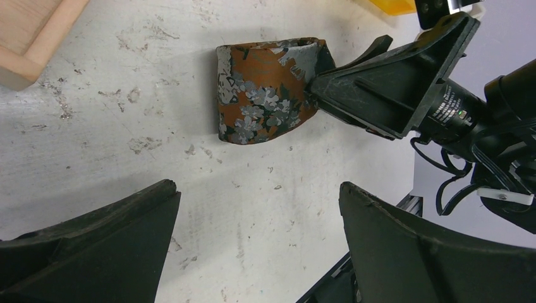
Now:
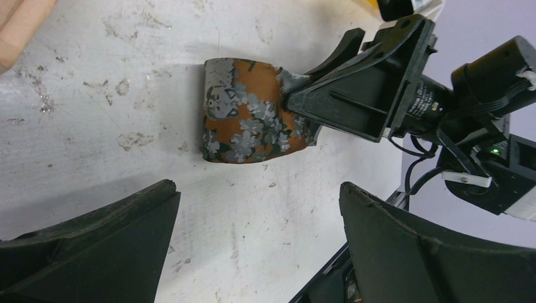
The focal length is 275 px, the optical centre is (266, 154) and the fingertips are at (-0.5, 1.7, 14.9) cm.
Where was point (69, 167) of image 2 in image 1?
[85, 169]
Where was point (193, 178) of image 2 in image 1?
[199, 179]
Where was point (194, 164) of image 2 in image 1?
[201, 166]
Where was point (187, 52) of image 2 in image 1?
[194, 61]
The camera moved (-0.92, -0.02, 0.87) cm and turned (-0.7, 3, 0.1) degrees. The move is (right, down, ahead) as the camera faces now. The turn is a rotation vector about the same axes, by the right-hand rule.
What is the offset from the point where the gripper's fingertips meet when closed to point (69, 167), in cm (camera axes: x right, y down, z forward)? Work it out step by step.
In image 1: (85, 169)
Lens distortion: small
With the camera's turn undone = (85, 169) rotated by (0.7, -3, -0.1) degrees = (64, 166)
Parallax in x = 64 - 69 = -5 px, too small to triangulate
Estimated depth ≈ 14.4 cm
Right of the camera ≈ -10.5 cm
Down from the camera ≈ 0.7 cm
Offset = (right, down, depth) - fingertips = (-10.5, 0.7, 14.4) - (-0.5, 1.7, 14.9) = (-10.0, -1.0, -0.5) cm
Is that point where the fingertips would close? no
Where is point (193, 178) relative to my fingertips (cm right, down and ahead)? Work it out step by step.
In image 1: (199, 179)
Lens distortion: small
With the camera's turn undone = (199, 179) rotated by (0.7, -3, -0.1) degrees = (184, 176)
Parallax in x = 184 - 193 = -9 px, too small to triangulate
Estimated depth ≈ 20.5 cm
Right of the camera = (x - centre x) * depth / focal length = (193 - 266) * 20.5 / 275 = -5.4 cm
Down from the camera = (y - centre y) * depth / focal length = (178 - 154) * 20.5 / 275 = 1.8 cm
Offset = (right, down, depth) - fingertips = (-5.4, 1.8, 20.5) - (-0.5, 1.7, 14.9) = (-4.9, 0.1, 5.6) cm
Is that point where the fingertips would close? no
